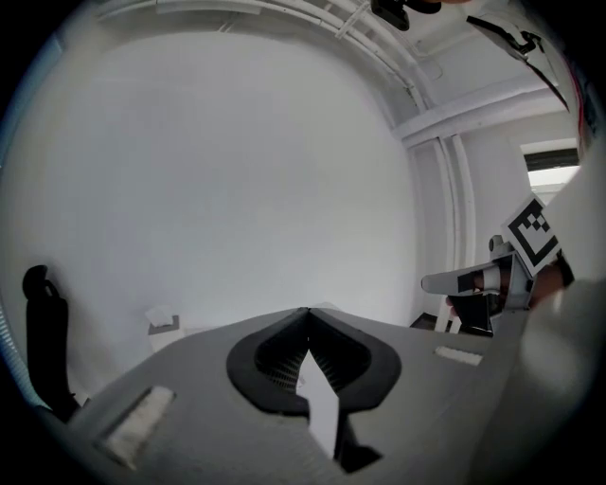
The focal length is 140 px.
camera depth of pixel (275,131): 22 in.
less depth (pixel (339,273) vs pixel (382,294)): Pixel (339,273).
pixel (370,120) distance from viewpoint: 35 in.
